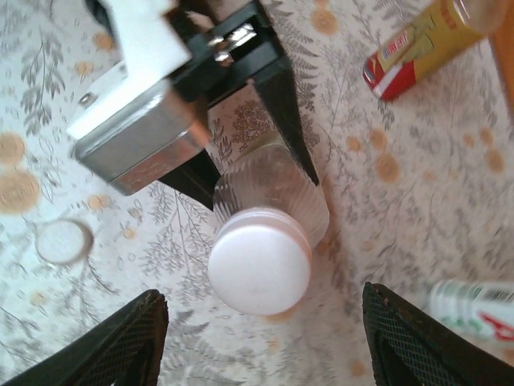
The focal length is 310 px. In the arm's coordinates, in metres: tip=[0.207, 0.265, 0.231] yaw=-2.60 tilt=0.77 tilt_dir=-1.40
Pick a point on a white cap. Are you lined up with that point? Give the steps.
White cap: pixel (259, 261)
Going straight down, the gripper lands at: (243, 295)
Gap right in the image ~ 0.004 m
Gap up in the image ~ 0.012 m
Image right, in the arm's axes = (cos(yaw), sin(yaw)) = (cos(-2.60), sin(-2.60)) = (-0.857, -0.516)
Image up, in the arm's axes = (-sin(yaw), cos(yaw)) = (0.516, -0.857)
Move = gap right * image right + gap up * image up = 0.004 * (-0.857, -0.516) + 0.012 * (0.516, -0.857) = (0.003, -0.012) m
Goal = tip + move = (0.207, 0.265) + (0.003, -0.012) = (0.210, 0.253) m
Distance to move = sqrt(0.003**2 + (-0.012)**2) = 0.012 m
Lined up (within 0.02 m)? 0.012 < 0.02, so yes
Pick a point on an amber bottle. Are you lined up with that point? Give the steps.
Amber bottle: pixel (418, 40)
Going straight down, the gripper lands at: (243, 295)
Gap right in the image ~ 0.223 m
Gap up in the image ~ 0.247 m
Image right, in the arm's axes = (cos(yaw), sin(yaw)) = (cos(-2.60), sin(-2.60)) = (-0.857, -0.516)
Image up, in the arm's axes = (-sin(yaw), cos(yaw)) = (0.516, -0.857)
Move = gap right * image right + gap up * image up = 0.223 * (-0.857, -0.516) + 0.247 * (0.516, -0.857) = (-0.064, -0.327) m
Goal = tip + move = (0.207, 0.265) + (-0.064, -0.327) = (0.143, -0.062) m
Distance to move = sqrt((-0.064)**2 + (-0.327)**2) = 0.333 m
Lined up (within 0.02 m)? 0.333 >= 0.02, so no
